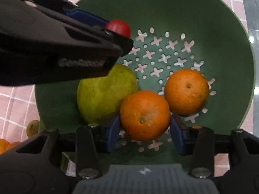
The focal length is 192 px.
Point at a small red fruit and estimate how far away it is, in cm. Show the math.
Location: (120, 26)
Edges: (108, 22), (130, 32)
Span in the image = sqrt((130 - 108)^2 + (32 - 22)^2) = 24 px
Actual span: about 2.3 cm
Depth = focal length * actual span / span in the image = 192 * 2.3 / 24 = 18.4 cm
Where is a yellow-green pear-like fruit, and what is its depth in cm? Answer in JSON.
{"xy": [102, 97], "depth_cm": 16.8}
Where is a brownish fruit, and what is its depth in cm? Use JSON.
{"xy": [32, 127], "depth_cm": 20.8}
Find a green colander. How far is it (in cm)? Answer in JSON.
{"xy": [199, 2], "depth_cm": 18.5}
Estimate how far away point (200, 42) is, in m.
0.219
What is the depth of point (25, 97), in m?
0.252
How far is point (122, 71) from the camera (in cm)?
18.6
